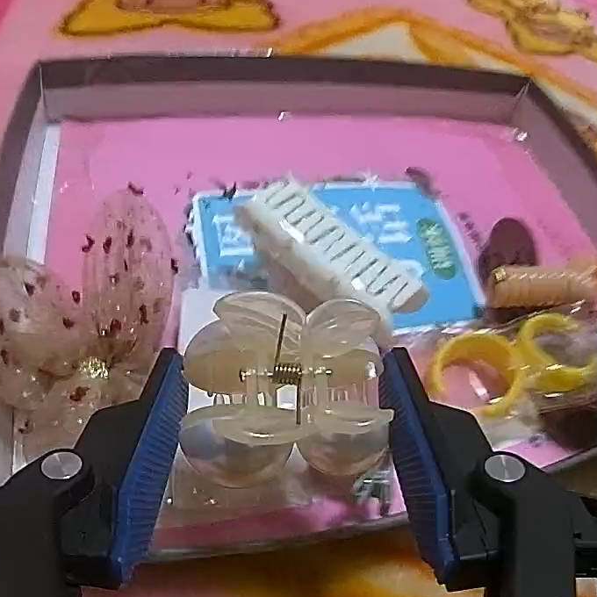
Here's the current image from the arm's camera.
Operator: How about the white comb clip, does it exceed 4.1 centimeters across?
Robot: No
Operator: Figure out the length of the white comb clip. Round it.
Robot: Around 7 centimeters
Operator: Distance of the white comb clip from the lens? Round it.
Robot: Around 19 centimeters
